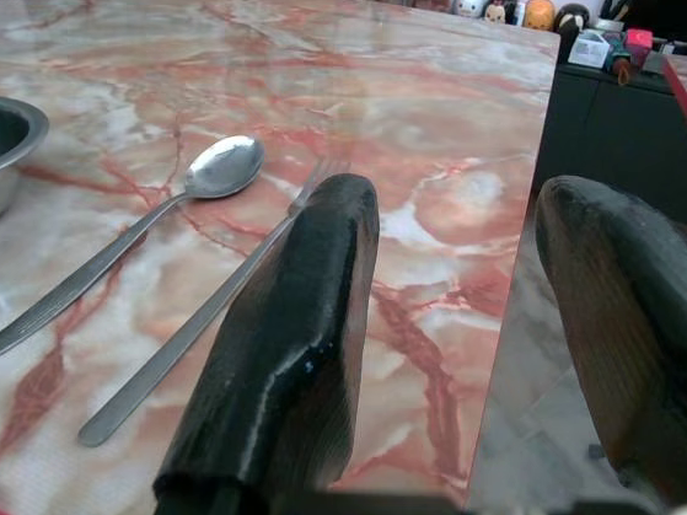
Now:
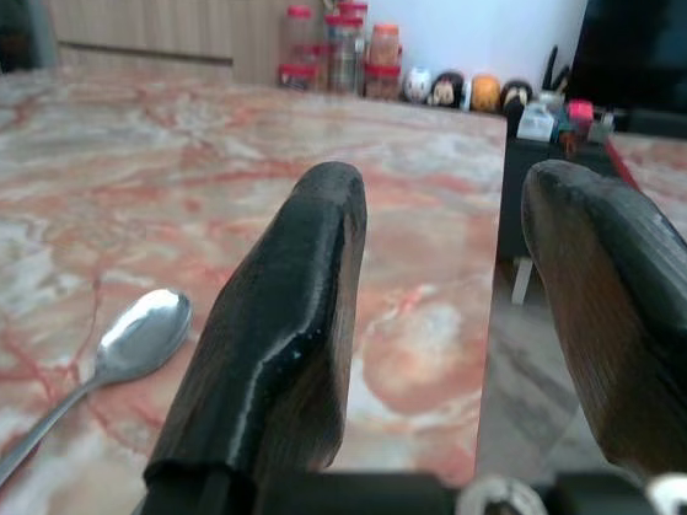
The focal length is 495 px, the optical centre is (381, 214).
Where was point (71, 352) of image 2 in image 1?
[163, 178]
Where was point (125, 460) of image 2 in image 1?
[217, 250]
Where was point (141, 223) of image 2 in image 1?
[211, 92]
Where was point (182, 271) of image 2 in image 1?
[251, 130]
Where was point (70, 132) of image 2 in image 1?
[136, 18]
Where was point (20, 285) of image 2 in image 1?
[112, 130]
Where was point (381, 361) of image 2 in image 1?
[430, 207]
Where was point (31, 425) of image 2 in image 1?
[137, 221]
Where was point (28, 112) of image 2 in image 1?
[94, 0]
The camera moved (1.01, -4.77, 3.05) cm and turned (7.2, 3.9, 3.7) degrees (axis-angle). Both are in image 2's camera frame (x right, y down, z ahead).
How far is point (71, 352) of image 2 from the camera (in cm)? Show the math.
In image 1: (163, 178)
Lens distortion: small
Corrected for the turn = (163, 178) rotated by (-7.2, -3.9, -3.7) degrees = (121, 256)
Shift in y = 256 - 352 = -96 px
Pixels from centre = 256 - 214 = 42 px
Depth = (focal length * move down - pixels from centre * move ahead) / shift = (495 * (-4.77) - 42 * 3.05) / (-96) = (-2361.15 - 128.1) / (-96) = -2489.25 / (-96) = 25.9 cm
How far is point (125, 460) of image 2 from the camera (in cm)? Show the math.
In image 1: (217, 250)
Lens distortion: small
Corrected for the turn = (217, 250) rotated by (-7.2, -3.9, -3.7) degrees = (180, 327)
Shift in y = 327 - 460 = -133 px
Pixels from centre = 327 - 214 = 113 px
Depth = (focal length * move down - pixels from centre * move ahead) / shift = (495 * (-4.77) - 113 * 3.05) / (-133) = (-2361.15 - 344.65) / (-133) = -2705.8 / (-133) = 20.3 cm
